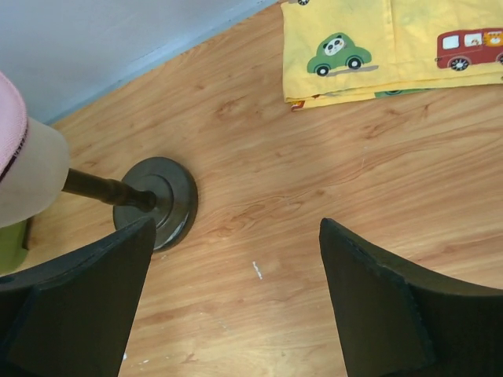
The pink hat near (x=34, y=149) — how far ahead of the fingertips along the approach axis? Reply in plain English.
Along the gripper's pointing direction, the pink hat near (x=34, y=149) lies ahead of the fingertips by 8.9 centimetres.

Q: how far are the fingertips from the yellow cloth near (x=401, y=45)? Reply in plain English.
The yellow cloth near (x=401, y=45) is located 39.5 centimetres from the end effector's fingertips.

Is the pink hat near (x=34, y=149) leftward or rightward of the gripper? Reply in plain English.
From the hand's current position, the pink hat near (x=34, y=149) is to the left.

